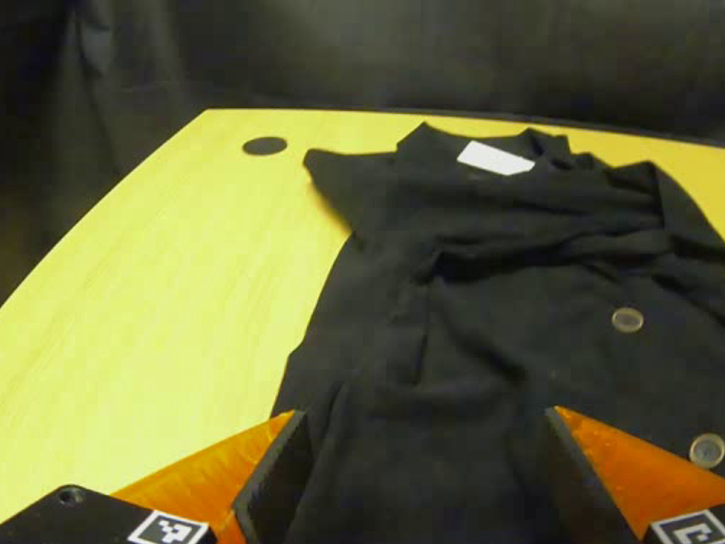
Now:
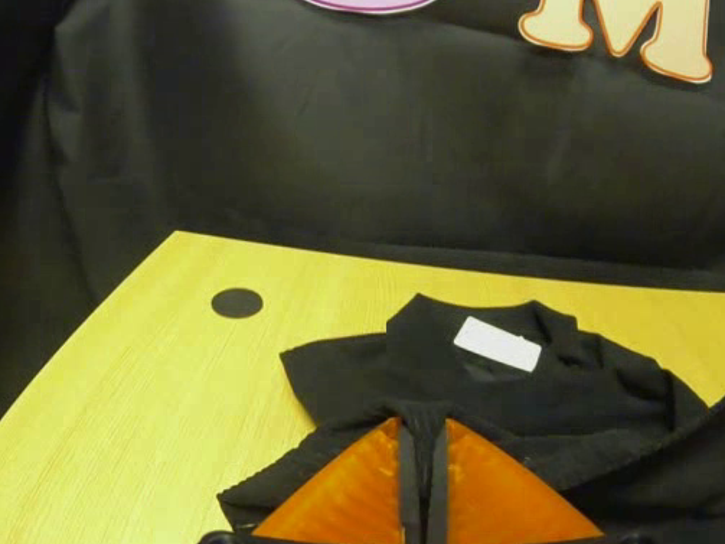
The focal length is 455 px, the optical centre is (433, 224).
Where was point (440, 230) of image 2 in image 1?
[447, 97]
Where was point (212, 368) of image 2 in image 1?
[241, 190]
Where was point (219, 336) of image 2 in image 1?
[248, 169]
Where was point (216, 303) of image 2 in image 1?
[245, 148]
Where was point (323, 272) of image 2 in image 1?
[343, 122]
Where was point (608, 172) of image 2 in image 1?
[596, 40]
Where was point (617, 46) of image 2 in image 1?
out of view
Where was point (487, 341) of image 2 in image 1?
[489, 158]
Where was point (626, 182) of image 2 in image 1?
[614, 49]
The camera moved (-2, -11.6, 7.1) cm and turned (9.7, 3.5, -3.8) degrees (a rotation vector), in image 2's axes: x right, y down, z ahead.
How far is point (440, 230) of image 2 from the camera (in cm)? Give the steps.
In image 1: (447, 97)
Lens distortion: too large to triangulate
Depth ≈ 65.4 cm
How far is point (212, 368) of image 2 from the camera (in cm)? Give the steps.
In image 1: (241, 190)
Lens distortion: too large to triangulate
Depth ≈ 30.3 cm
